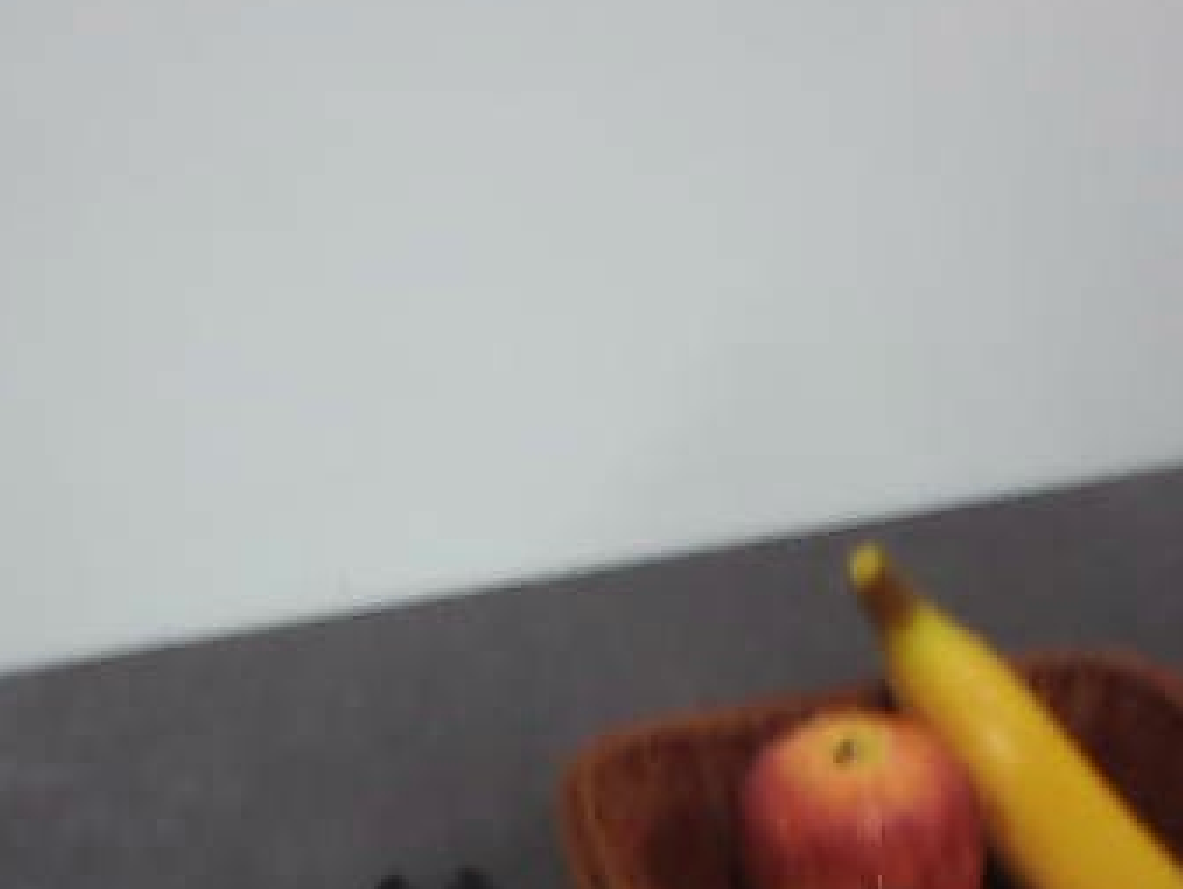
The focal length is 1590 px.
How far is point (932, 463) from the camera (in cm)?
77.5
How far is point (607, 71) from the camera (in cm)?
69.0
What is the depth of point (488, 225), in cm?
71.2
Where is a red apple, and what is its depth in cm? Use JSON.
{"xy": [855, 803], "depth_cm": 42.6}
